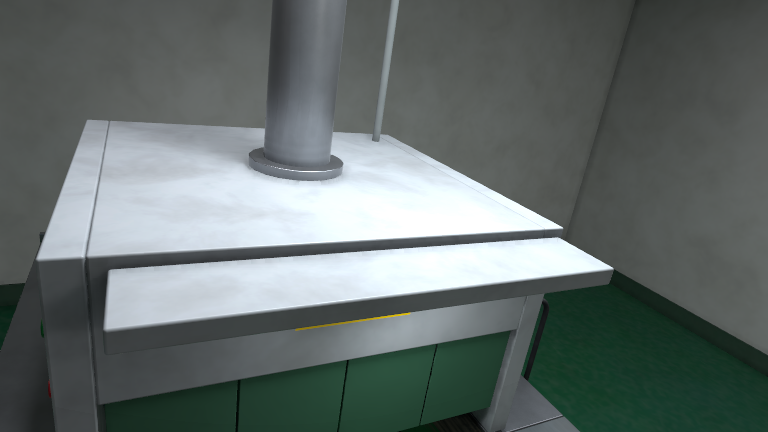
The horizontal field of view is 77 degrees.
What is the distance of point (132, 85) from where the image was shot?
2378 millimetres

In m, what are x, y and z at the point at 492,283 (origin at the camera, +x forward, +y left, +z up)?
(0.686, -0.155, -0.096)

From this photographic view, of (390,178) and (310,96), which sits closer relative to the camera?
(310,96)

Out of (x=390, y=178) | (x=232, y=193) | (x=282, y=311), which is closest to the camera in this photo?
(x=282, y=311)

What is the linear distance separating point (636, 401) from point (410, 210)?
227.1 cm

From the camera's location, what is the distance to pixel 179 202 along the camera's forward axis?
752mm

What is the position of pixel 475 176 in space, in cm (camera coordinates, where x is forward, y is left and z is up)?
(354.4, -67.4, 29.1)

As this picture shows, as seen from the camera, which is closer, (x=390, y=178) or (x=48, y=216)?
(x=390, y=178)

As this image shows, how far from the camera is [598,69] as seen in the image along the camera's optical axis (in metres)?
3.679

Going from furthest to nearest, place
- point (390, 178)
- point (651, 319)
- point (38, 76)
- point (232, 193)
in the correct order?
point (651, 319)
point (38, 76)
point (390, 178)
point (232, 193)

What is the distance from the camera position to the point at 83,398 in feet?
2.036

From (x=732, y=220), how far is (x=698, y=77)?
0.969m

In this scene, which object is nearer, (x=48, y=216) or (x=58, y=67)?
(x=58, y=67)

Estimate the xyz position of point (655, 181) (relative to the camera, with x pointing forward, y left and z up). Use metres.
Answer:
(3.490, -1.968, 0.250)

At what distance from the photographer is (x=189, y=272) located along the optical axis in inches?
23.32

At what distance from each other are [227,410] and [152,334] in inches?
11.97

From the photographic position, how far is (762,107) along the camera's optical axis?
288.1 centimetres

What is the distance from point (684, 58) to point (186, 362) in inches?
146.44

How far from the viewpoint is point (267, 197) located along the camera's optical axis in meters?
0.830

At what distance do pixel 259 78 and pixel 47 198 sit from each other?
48.01 inches

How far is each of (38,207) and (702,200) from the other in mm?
3925

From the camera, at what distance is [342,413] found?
0.848 m

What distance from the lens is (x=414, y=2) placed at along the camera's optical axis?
2847 mm
